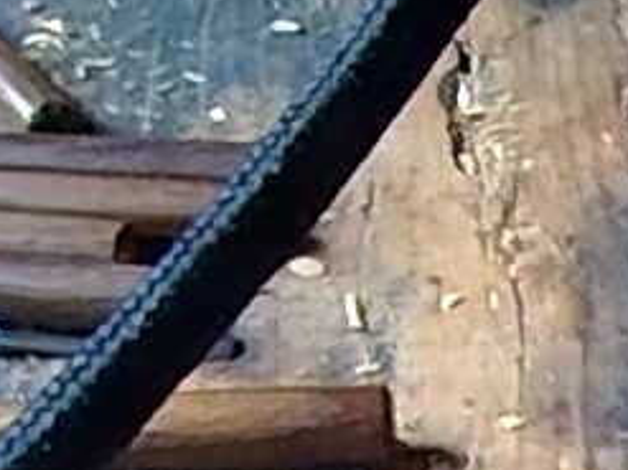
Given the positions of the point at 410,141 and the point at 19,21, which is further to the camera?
the point at 19,21

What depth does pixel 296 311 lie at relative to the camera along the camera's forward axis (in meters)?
0.374

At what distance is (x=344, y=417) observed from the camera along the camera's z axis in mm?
317

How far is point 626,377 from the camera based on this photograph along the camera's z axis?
34.5 cm

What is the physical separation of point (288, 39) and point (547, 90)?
0.092m

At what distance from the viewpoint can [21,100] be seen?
437mm

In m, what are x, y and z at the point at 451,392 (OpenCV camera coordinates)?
(0.034, 0.039, 0.345)

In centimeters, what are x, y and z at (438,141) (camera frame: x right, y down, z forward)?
(3.7, -2.8, 42.5)

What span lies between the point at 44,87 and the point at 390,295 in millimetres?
141

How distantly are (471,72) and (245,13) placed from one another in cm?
8.9

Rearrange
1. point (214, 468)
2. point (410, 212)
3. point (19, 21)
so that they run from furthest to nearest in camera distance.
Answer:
point (19, 21) > point (410, 212) > point (214, 468)

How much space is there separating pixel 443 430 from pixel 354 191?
0.314 feet

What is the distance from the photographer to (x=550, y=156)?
1.364ft

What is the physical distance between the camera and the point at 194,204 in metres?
0.391

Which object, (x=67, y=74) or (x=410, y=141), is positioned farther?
(x=67, y=74)

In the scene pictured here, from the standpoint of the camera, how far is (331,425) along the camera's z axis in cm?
31.8

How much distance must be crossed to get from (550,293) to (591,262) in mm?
16

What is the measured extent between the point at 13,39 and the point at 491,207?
0.192 metres

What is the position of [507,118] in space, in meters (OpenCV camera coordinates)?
(0.059, -0.035, 0.435)

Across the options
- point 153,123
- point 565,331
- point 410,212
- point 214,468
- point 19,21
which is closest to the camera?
point 214,468

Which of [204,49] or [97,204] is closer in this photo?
[97,204]

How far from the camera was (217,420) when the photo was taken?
12.68 inches

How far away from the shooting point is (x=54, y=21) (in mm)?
504
